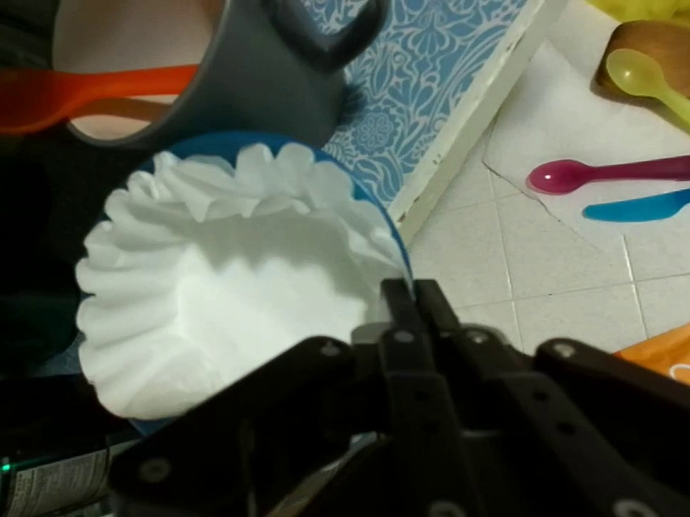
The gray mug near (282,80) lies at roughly 20.3 cm from the camera.
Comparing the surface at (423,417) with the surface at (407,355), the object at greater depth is the surface at (407,355).
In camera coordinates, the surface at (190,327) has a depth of 20.2 cm.
